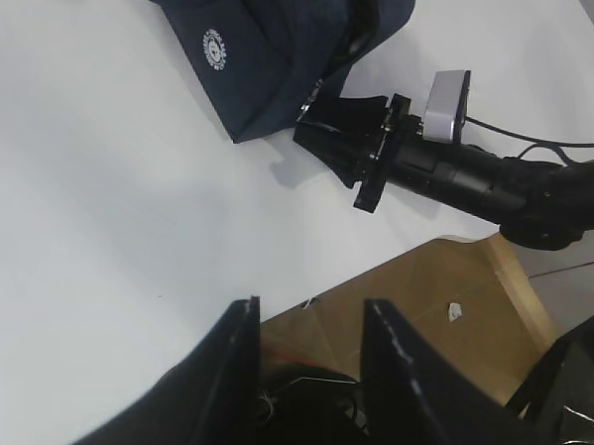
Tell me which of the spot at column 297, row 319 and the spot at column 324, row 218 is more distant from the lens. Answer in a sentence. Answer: The spot at column 297, row 319 lies farther out.
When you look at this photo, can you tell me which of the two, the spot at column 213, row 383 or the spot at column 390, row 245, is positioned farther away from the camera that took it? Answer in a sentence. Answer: That would be the spot at column 390, row 245.
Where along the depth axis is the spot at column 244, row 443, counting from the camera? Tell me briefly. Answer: 10 centimetres from the camera.
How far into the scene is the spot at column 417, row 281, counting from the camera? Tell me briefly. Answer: Somewhere near 142 centimetres.
